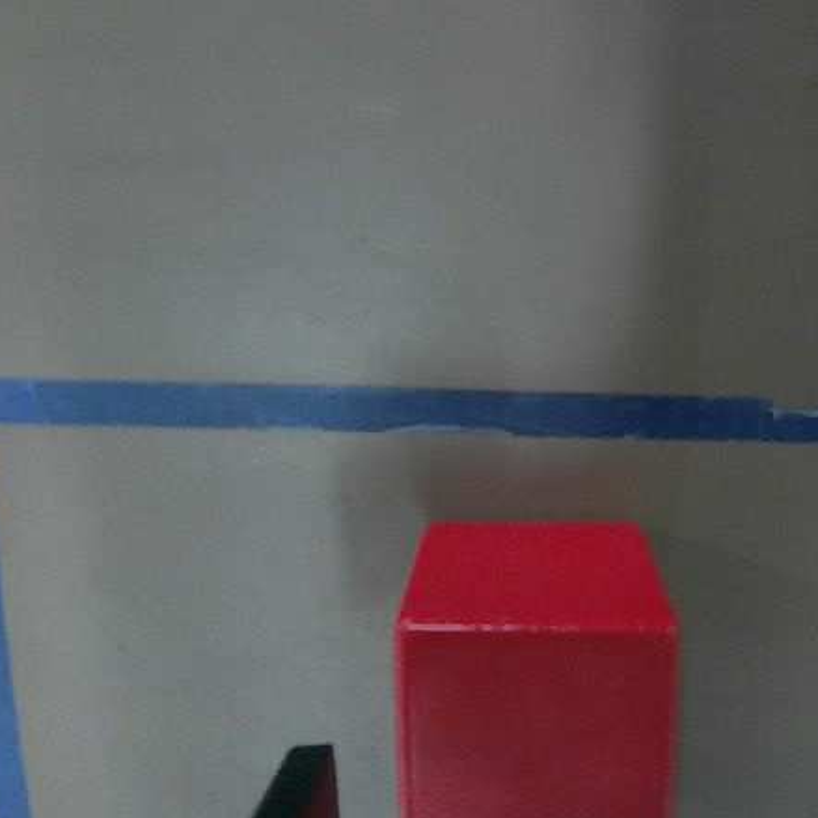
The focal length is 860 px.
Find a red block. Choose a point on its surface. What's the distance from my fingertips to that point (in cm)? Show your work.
Where the fingertips would meet: at (591, 760), depth ~ 16.0 cm
Red block: at (533, 628), depth ~ 15.0 cm
Forward = object depth - fingertip depth = 15.0 - 16.0 = -1.0 cm
Right of the fingertips ~ -1.1 cm
Down from the fingertips ~ -2.7 cm
Distance = sqrt(forward**2 + right**2 + down**2) = sqrt((-1.0)**2 + (-1.1)**2 + (-2.7)**2) = 3.1 cm
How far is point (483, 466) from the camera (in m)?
0.191
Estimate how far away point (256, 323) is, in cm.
18.2
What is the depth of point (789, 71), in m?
0.170
